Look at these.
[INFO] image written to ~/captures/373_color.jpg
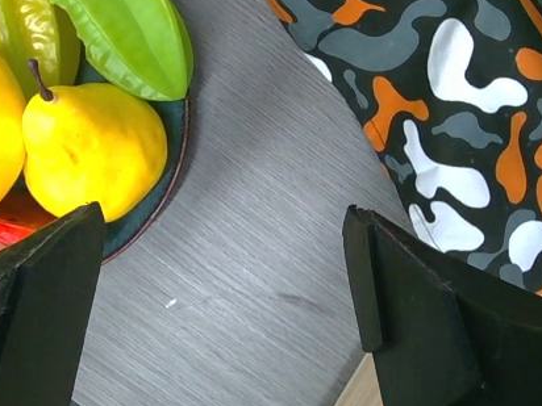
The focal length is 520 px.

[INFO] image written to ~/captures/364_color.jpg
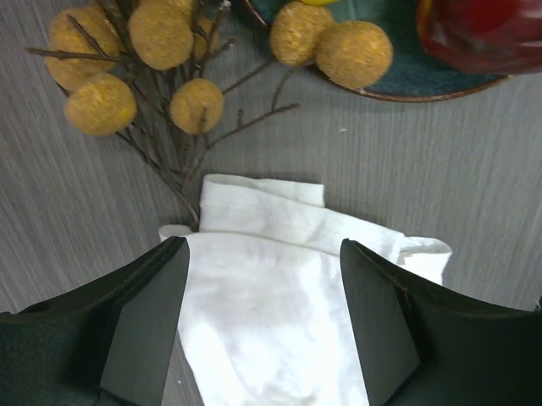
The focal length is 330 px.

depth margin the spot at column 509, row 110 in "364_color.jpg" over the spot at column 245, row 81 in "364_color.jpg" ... 3.2 cm
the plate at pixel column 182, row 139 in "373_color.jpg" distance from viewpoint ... 29.5 cm
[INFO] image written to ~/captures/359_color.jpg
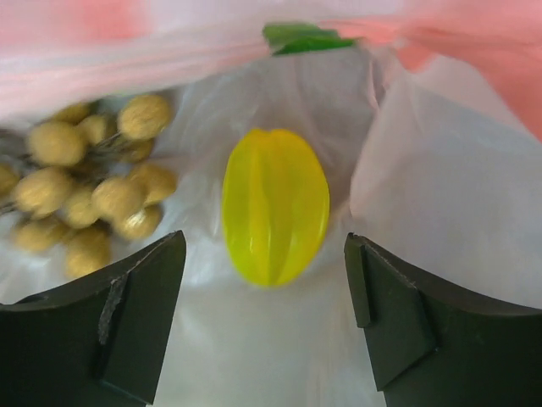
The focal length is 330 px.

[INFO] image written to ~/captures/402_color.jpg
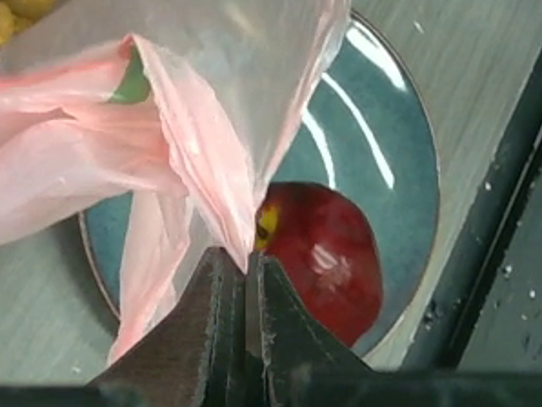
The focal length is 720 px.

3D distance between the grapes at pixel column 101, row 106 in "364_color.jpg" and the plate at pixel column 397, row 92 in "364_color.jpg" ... 13.6 cm
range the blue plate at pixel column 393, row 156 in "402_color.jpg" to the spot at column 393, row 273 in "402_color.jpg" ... 6.6 cm
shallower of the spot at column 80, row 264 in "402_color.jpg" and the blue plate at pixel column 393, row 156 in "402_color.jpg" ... the spot at column 80, row 264 in "402_color.jpg"
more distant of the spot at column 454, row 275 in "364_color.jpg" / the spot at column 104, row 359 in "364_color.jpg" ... the spot at column 454, row 275 in "364_color.jpg"
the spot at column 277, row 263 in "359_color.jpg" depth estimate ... 18.8 cm
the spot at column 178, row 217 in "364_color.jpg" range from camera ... 22.4 cm
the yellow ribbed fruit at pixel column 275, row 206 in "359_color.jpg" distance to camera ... 17.8 cm
